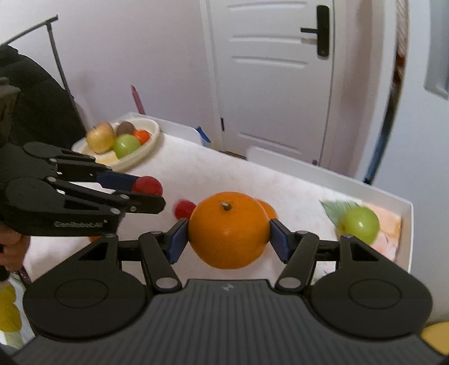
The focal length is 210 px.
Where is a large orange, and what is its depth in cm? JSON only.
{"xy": [229, 225], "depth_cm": 11.6}
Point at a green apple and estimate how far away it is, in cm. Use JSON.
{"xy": [126, 143], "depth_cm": 36.1}
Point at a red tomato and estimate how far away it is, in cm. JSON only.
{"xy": [142, 134], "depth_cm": 42.0}
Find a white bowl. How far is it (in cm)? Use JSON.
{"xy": [123, 166], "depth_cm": 36.4}
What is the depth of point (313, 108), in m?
1.074
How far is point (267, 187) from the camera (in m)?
0.309
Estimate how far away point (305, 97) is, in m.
1.066
